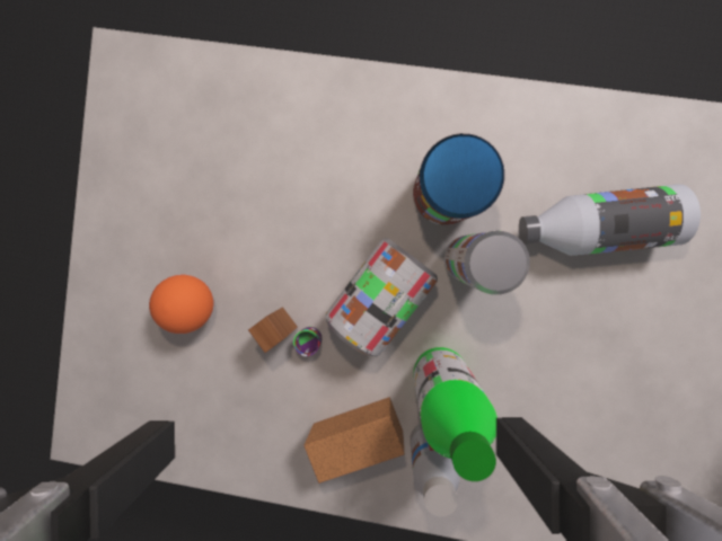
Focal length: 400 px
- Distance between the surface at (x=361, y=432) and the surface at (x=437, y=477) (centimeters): 9
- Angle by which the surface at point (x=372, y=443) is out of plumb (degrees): 90
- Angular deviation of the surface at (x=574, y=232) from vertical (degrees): 55
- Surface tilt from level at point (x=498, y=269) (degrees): 0
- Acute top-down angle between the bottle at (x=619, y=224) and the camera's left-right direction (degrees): 6
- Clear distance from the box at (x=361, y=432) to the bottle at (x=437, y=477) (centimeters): 1
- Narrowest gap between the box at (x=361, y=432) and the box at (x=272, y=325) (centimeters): 11
